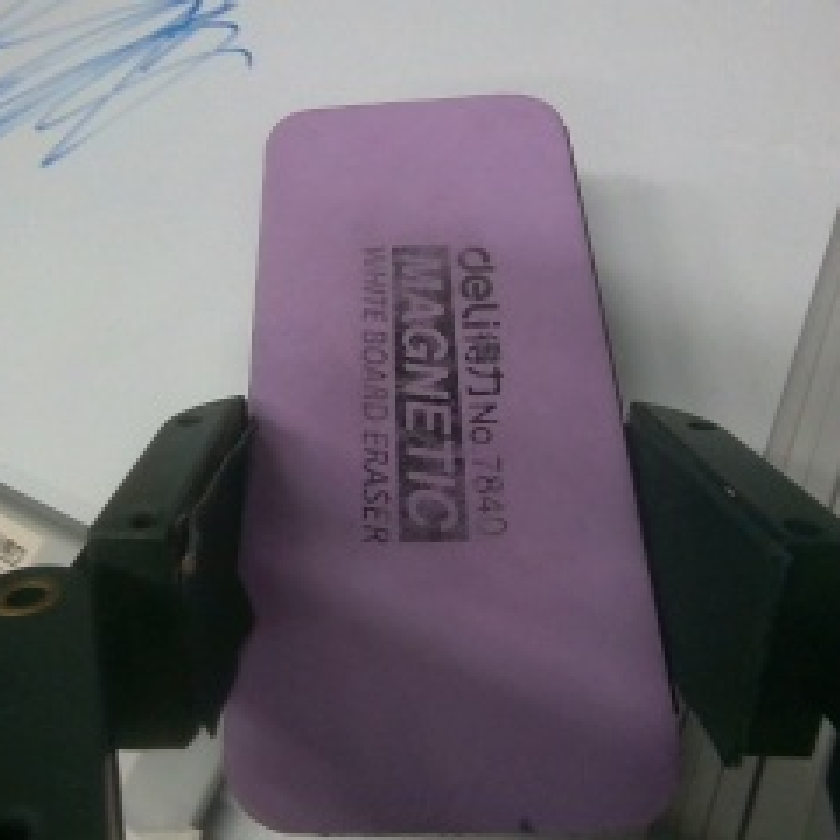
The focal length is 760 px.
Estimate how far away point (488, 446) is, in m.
0.086
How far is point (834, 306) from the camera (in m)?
0.126
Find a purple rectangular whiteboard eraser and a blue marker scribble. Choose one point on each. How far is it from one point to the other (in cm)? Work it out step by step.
Purple rectangular whiteboard eraser: at (449, 708), depth ≈ 7.8 cm
Blue marker scribble: at (106, 50), depth ≈ 24.0 cm
Gap across the image ≈ 17.2 cm
Depth gap = 24.0 - 7.8 = 16.2 cm
Distance = √(gap across the image² + depth gap²) = √(17.2² + 16.2²) = 23.6 cm
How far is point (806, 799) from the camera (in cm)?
8.7
